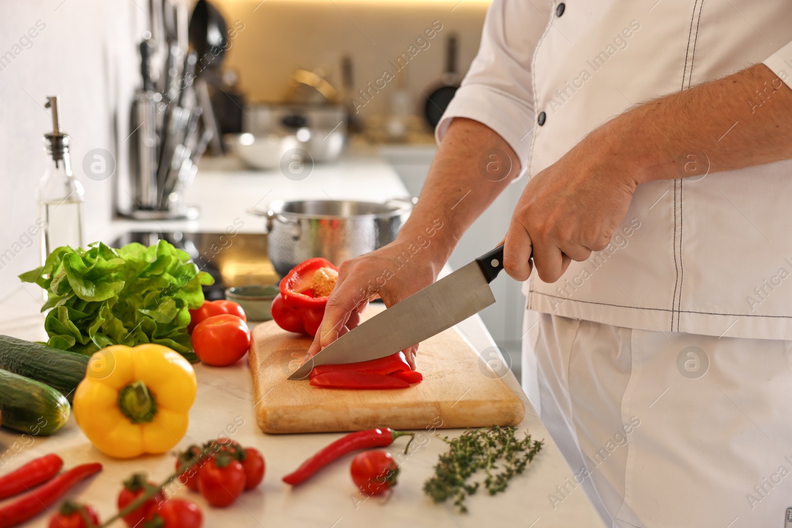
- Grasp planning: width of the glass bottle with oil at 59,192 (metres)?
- approximately 0.07 metres
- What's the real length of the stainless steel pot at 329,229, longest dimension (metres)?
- approximately 0.24 metres
